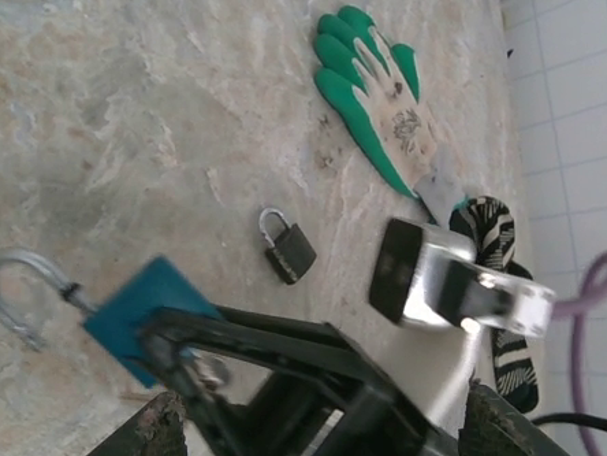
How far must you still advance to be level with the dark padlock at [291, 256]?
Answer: 238 mm
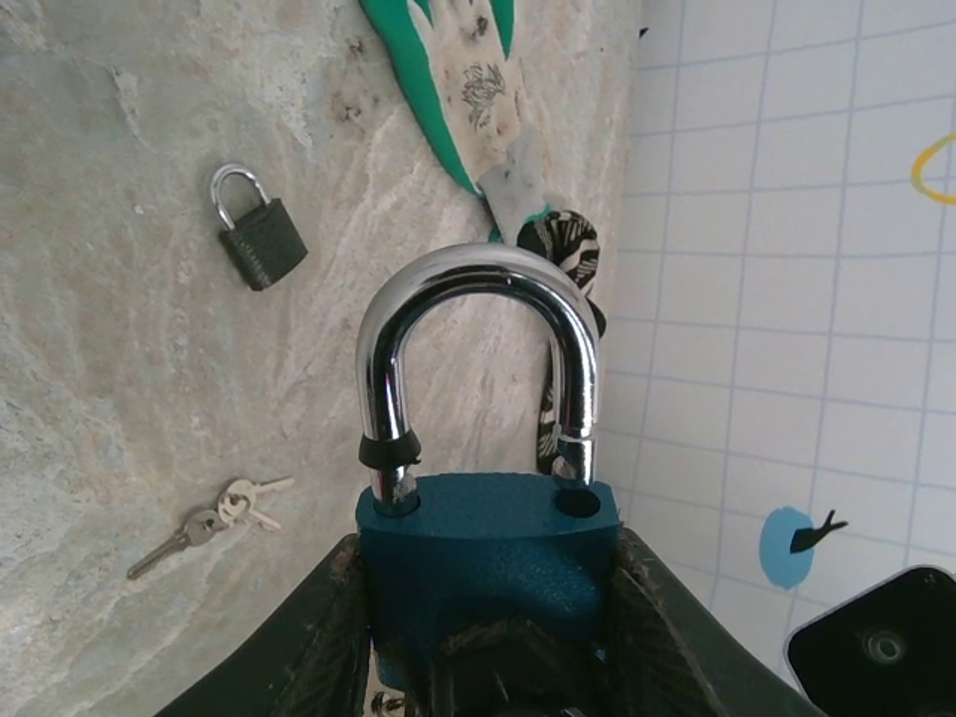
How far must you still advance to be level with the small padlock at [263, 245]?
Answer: 174 mm
